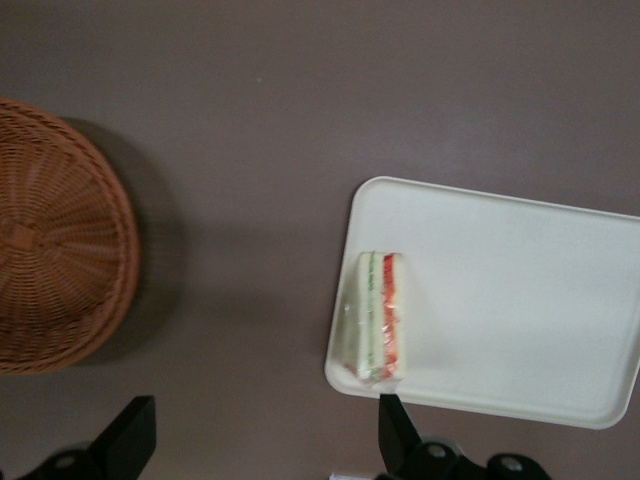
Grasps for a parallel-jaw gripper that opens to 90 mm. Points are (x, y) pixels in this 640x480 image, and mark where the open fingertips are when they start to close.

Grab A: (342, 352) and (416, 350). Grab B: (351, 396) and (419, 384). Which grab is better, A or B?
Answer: A

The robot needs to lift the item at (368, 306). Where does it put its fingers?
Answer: [[339, 336], [416, 327]]

